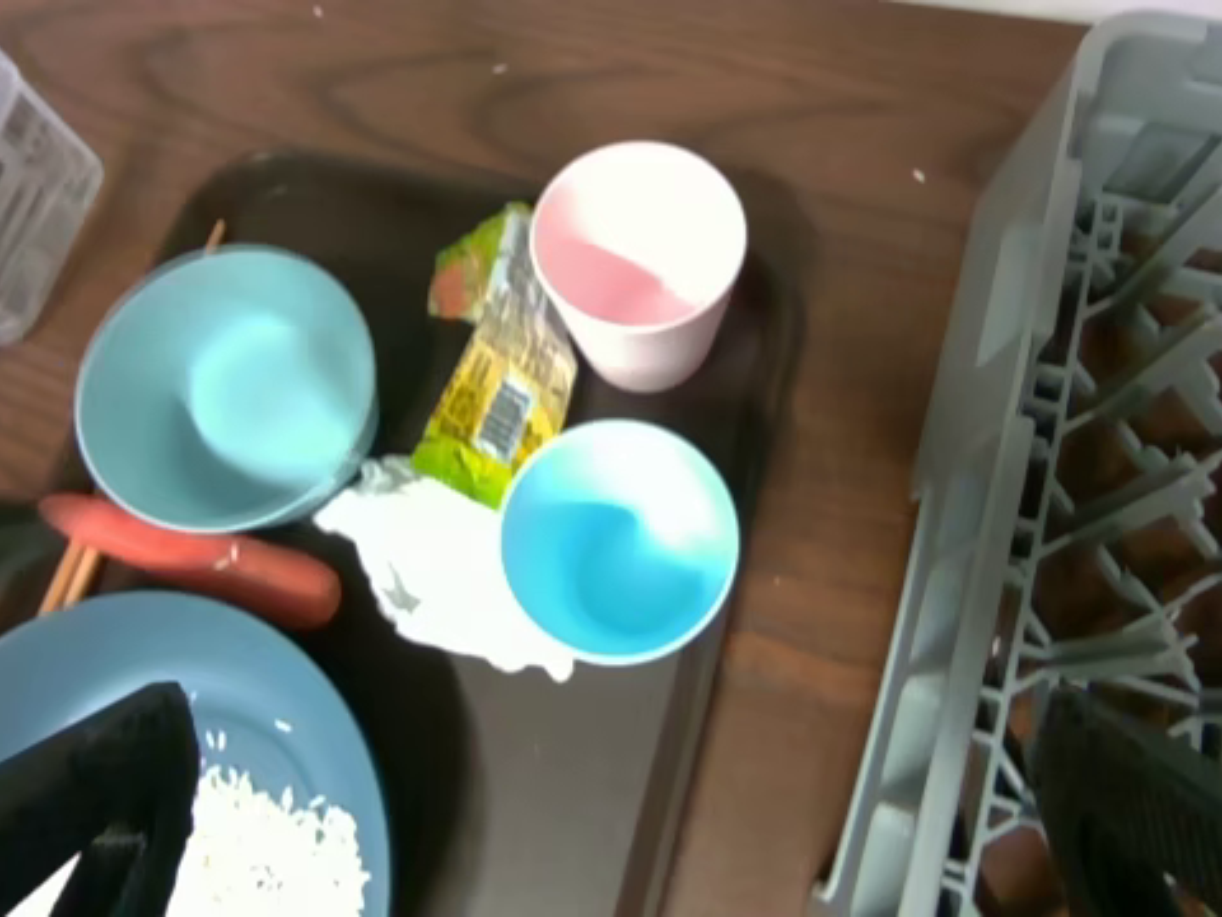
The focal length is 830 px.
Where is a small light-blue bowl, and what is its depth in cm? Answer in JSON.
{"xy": [222, 396], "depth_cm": 36.3}
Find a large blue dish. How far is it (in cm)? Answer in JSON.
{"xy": [133, 638], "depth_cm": 31.1}
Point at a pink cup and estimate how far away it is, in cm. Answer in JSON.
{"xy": [637, 220], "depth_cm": 32.0}
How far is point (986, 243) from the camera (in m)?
0.339
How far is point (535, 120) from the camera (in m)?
0.415
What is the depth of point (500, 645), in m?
0.314
